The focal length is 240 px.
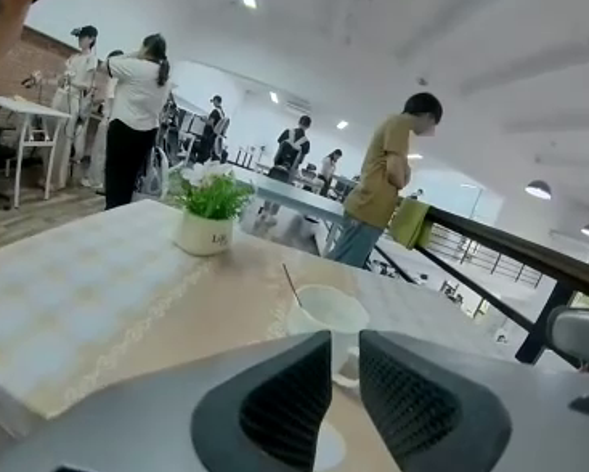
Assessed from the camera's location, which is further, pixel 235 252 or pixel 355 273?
pixel 355 273

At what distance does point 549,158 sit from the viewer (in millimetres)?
2949

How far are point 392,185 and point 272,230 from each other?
6.458 feet

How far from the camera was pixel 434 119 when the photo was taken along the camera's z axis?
1095 millimetres

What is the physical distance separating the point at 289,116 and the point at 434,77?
106.29 inches

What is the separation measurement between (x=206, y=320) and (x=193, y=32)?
4.795 meters

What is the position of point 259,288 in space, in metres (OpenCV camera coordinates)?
(-0.066, 0.096, 0.447)

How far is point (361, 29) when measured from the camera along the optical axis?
2667mm

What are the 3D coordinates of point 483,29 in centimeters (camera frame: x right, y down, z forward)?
(202.7, -231.1, 161.3)

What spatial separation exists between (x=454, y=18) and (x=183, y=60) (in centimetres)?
412.4

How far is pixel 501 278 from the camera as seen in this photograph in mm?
3827

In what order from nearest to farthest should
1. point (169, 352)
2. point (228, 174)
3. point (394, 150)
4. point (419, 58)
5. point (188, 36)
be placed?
point (169, 352) < point (228, 174) < point (394, 150) < point (419, 58) < point (188, 36)

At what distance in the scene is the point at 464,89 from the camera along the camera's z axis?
2.864 m

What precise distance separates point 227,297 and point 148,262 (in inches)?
5.83

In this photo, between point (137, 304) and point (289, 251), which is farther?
point (289, 251)

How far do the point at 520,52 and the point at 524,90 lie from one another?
0.811 m

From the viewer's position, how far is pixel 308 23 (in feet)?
9.695

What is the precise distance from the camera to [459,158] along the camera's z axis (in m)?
3.525

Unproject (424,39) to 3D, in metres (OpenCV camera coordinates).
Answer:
(1.635, -2.616, 2.299)

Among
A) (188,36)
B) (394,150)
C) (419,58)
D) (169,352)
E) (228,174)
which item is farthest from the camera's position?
(188,36)

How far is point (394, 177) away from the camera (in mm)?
1062

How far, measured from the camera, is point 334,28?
2866mm
